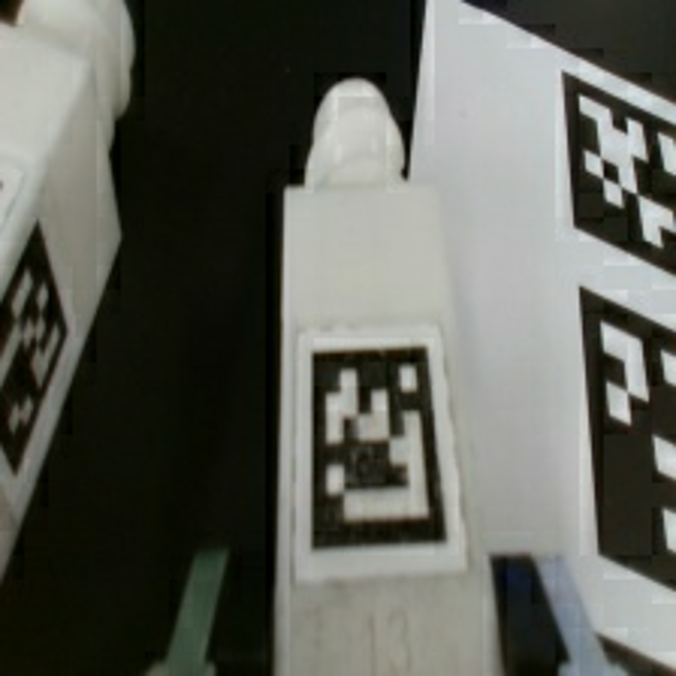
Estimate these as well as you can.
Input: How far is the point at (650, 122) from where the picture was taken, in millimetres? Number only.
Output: 178
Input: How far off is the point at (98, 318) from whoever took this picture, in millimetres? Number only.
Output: 110
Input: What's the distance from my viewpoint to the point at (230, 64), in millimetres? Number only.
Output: 150
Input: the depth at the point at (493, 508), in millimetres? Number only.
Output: 110
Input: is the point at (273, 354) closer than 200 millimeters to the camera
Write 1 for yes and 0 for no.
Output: 1
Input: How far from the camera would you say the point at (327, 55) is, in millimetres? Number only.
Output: 160
